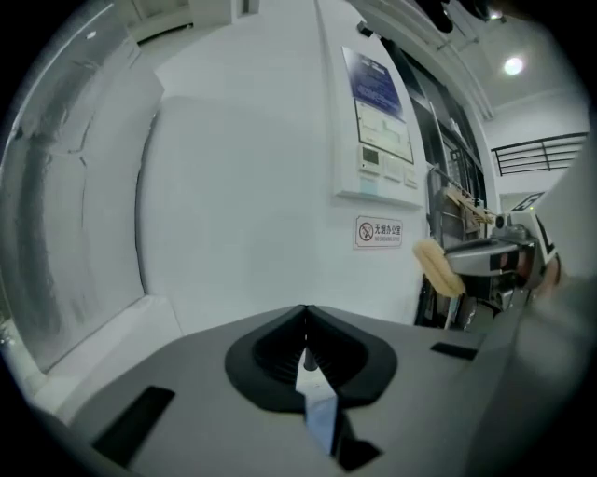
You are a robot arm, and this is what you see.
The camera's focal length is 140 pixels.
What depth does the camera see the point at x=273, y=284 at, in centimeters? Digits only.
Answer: 40.2
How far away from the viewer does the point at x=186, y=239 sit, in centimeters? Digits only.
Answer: 32.9
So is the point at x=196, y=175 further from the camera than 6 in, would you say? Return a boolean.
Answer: true
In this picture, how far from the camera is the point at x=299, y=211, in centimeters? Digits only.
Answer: 40.8
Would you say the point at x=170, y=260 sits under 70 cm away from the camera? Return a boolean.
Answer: true
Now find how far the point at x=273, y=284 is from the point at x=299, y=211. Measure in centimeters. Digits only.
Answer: 22.9
